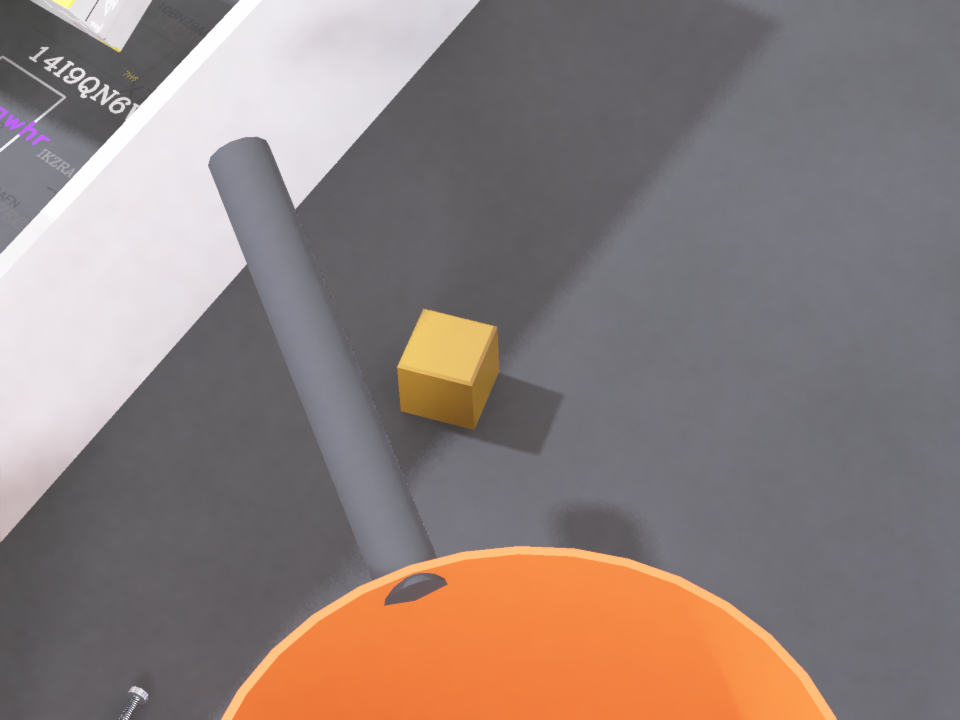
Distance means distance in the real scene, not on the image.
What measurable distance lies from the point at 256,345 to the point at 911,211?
0.26 metres

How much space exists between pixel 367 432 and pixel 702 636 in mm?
125

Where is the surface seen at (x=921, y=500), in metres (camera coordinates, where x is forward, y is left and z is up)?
(1.168, -0.158, -0.050)

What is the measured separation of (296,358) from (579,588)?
119 millimetres

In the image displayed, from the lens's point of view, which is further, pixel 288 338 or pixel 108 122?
pixel 108 122

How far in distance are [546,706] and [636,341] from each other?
0.598ft

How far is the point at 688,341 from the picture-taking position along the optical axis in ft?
3.99

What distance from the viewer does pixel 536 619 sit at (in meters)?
1.05

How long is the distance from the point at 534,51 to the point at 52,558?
29.8cm

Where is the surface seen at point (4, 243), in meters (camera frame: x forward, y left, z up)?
(1.225, 0.179, 0.044)

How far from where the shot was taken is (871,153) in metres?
1.27

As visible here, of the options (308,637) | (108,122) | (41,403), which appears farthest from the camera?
(108,122)

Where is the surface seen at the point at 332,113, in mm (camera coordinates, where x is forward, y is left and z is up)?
(1254, 57, 95)

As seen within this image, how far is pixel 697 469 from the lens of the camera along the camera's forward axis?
3.871 ft

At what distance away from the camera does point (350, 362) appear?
1056 mm

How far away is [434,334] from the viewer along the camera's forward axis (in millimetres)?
1186

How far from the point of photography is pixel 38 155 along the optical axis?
1251 millimetres

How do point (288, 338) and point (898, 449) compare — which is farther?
point (898, 449)

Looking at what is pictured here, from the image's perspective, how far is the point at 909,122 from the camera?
1.28m

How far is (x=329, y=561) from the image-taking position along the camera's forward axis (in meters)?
1.16

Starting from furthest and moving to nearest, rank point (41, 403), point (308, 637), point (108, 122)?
point (108, 122) > point (41, 403) > point (308, 637)

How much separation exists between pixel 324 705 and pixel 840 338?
10.98 inches
